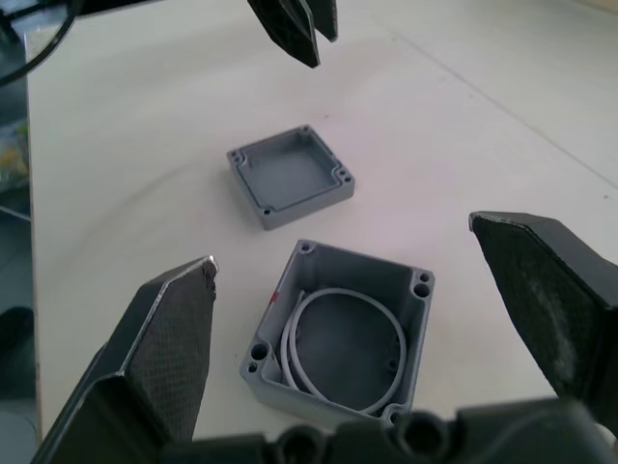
Tell me: the spot at (561,289) or the spot at (268,321), which is nearer the camera? Reply in plain English. -> The spot at (561,289) is the nearer one.
Tell me: the spot at (168,408) or the spot at (314,331), which is nearer the camera? Reply in plain English. -> The spot at (168,408) is the nearer one.
Tell me: the spot at (535,443) or the spot at (236,154), which is nearer the camera? Reply in plain English. -> The spot at (535,443) is the nearer one.
The spot at (346,160) — depth? Reply in plain English. -> About 29.5 centimeters from the camera.
Judging from the image, how far is the spot at (314,331) from the spot at (168,408)? Reply in plain English. -> My estimate is 13.9 centimeters.
what is distance between the spot at (561,289) and the spot at (268,321)
Reply in plain English. -> Roughly 12.1 centimeters.
